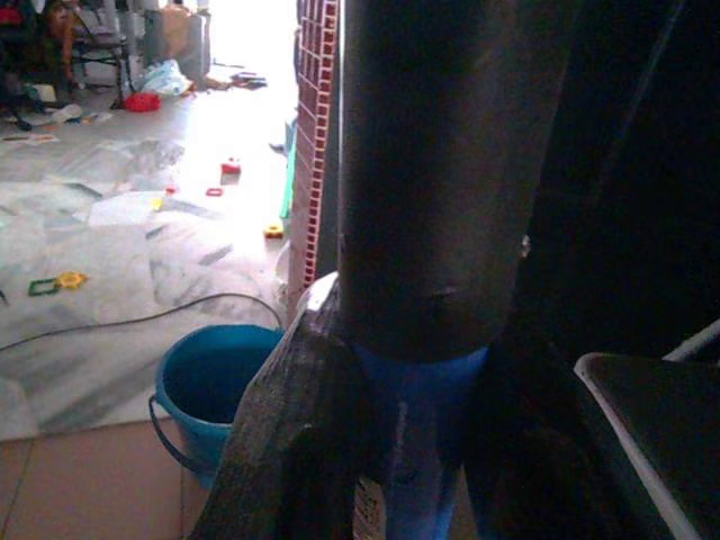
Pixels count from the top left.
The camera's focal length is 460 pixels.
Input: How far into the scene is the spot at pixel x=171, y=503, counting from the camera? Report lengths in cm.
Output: About 87.0 centimetres.
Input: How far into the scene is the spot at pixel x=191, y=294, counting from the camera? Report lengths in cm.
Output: About 139.6 centimetres.
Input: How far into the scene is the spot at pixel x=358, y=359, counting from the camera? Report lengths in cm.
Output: About 6.7 centimetres.
